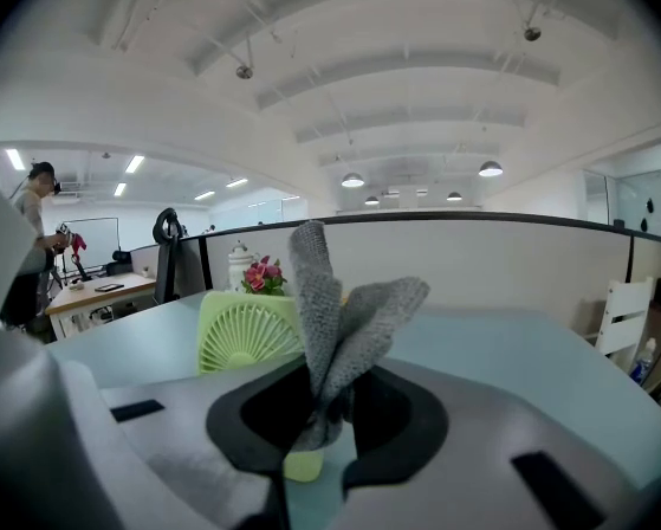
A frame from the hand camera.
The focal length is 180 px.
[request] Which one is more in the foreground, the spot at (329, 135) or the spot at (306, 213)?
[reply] spot at (329, 135)
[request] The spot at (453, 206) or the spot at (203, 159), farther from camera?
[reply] spot at (453, 206)
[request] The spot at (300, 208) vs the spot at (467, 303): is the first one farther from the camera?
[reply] Yep.
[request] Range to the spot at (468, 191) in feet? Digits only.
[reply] 15.2
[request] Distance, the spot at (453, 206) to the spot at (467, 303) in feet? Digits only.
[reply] 20.3
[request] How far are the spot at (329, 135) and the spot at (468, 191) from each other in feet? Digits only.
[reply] 15.3
